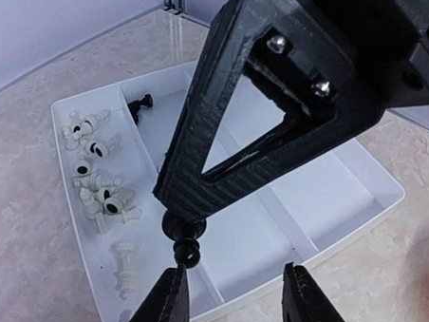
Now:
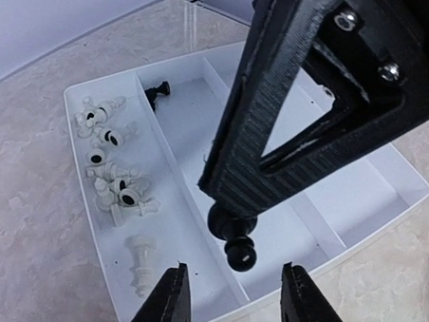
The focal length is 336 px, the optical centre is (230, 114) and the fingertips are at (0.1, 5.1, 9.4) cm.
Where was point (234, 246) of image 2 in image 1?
[181, 246]
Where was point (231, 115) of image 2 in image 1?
[178, 132]
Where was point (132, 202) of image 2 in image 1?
[115, 211]
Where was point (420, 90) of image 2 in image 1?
[354, 104]
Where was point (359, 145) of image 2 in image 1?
[294, 156]
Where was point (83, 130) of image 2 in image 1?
[70, 143]
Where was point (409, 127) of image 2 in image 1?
[345, 138]
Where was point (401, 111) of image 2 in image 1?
[334, 124]
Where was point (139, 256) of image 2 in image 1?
[123, 261]
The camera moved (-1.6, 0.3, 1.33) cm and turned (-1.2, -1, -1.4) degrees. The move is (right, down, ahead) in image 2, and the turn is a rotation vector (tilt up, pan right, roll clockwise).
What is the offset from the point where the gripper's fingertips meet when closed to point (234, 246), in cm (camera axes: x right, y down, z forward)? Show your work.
Same point in image 1: (181, 246)
Lens distortion: too large to triangulate
Depth by eye: about 8.8 cm
Right of the camera = (x - centre x) * depth / focal length = (234 - 230) * 8.8 / 336 = 0.1 cm
Down from the camera = (y - centre y) * depth / focal length = (246 - 114) * 8.8 / 336 = 3.5 cm
Offset = (right, down, depth) - fingertips = (0.1, 3.5, 8.8) - (0.1, 5.1, 9.4) = (0.0, -1.6, -0.6) cm
Would the fingertips close on that exact spot? maybe
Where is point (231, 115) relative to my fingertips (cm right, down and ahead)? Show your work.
Same point in image 1: (178, 132)
Lens distortion: small
With the camera's turn undone = (178, 132) rotated by (1.2, 1, 1.4) degrees = (184, 124)
Parallax in x = 184 - 231 = -47 px
Pixels from centre = 184 - 230 = -46 px
Depth = (focal length * move right - pixels from centre * move ahead) / parallax = (336 * (-1.6) - (-46) * 1.33) / (-47) = (-537.6 - (-61.18)) / (-47) = -476.42 / (-47) = 10.1 cm
Right of the camera = (x - centre x) * depth / focal length = (231 - 230) * 10.1 / 336 = 0.0 cm
Down from the camera = (y - centre y) * depth / focal length = (115 - 114) * 10.1 / 336 = 0.0 cm
Offset = (right, down, depth) - fingertips = (0.0, 0.0, 10.1) - (0.1, 5.1, 9.4) = (-0.1, -5.1, 0.7) cm
Would the fingertips close on that exact spot? no
